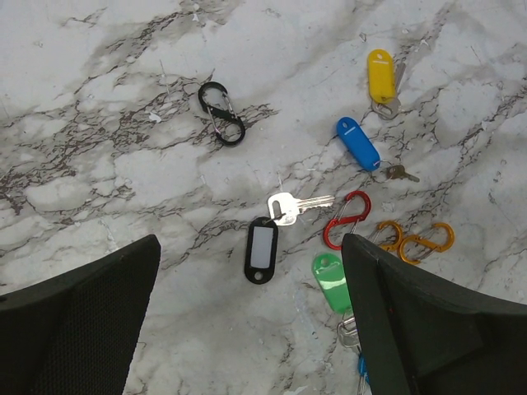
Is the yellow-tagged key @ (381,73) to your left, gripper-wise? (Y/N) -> N
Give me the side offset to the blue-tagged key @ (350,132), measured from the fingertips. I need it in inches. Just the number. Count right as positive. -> 3
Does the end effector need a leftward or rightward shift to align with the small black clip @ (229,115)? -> left
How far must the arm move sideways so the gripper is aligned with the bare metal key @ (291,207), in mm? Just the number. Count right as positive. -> 27
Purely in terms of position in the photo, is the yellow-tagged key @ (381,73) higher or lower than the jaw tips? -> higher
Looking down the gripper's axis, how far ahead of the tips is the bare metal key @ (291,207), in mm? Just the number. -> 71
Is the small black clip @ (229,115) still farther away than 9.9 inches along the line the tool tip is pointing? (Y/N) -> N
